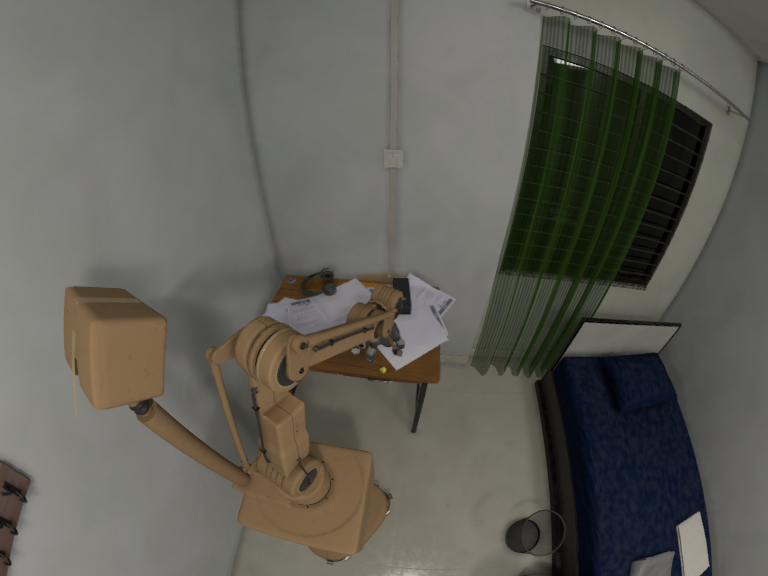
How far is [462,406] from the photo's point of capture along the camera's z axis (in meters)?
1.837

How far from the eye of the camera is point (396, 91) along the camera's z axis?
3.288 ft

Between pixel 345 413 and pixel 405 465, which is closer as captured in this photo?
pixel 405 465

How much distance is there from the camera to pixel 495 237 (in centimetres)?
140.0

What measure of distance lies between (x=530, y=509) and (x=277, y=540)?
4.831 feet

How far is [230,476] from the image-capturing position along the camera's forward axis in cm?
59.4

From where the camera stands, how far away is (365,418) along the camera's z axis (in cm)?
178.4

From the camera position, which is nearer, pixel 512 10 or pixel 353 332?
pixel 353 332

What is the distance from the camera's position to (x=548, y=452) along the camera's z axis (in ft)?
4.843

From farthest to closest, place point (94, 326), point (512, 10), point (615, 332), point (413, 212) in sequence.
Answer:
point (615, 332) → point (413, 212) → point (512, 10) → point (94, 326)

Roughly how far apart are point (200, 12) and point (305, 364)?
49.82 inches

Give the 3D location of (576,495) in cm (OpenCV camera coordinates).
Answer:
(105.2, 113.4, 108.2)

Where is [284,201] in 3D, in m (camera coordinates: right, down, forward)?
(-0.512, -0.445, 1.415)

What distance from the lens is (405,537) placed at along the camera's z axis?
3.937ft

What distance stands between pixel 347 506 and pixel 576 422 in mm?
1385

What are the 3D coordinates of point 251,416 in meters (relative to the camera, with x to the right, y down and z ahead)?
(-0.737, 0.715, 1.420)

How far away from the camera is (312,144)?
1.203 meters

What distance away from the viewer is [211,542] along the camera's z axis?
0.866 metres

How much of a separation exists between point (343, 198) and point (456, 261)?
2.196 ft

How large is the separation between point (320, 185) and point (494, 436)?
5.927 ft

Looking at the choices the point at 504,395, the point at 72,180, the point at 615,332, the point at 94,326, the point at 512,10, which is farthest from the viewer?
the point at 504,395

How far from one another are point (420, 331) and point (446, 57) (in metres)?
1.212
